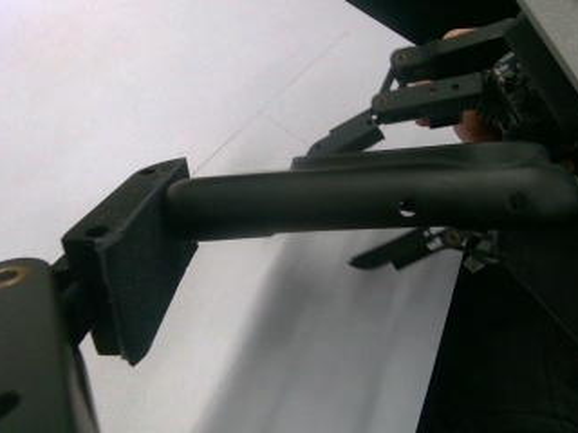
### Out of pixel (221,260) and the black scoop at (372,192), which one is the farther away? Use a full sentence.
Of pixel (221,260) and the black scoop at (372,192), the one sitting further away is pixel (221,260).

### Out of pixel (120,240) and pixel (46,226), which one is the farther away? Use a full sentence.
Of pixel (120,240) and pixel (46,226), the one sitting further away is pixel (46,226).

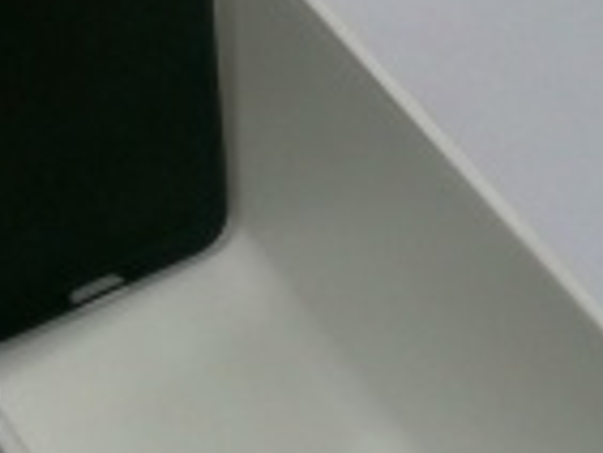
### Out of pixel (263,220) and pixel (254,44), which one is the farther away? Use a full sentence.
Of pixel (263,220) and pixel (254,44), the one sitting further away is pixel (263,220).

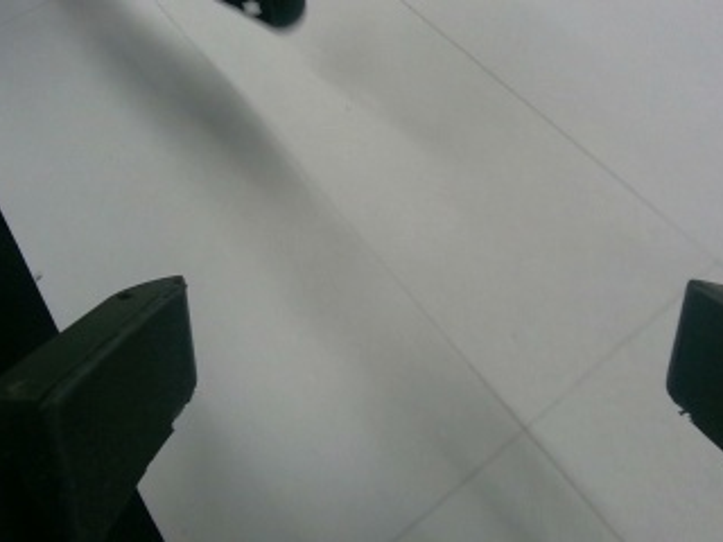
### Out of pixel (559,23) and pixel (353,326), which one is the farther away? Use a full sentence.
Of pixel (559,23) and pixel (353,326), the one sitting further away is pixel (559,23).

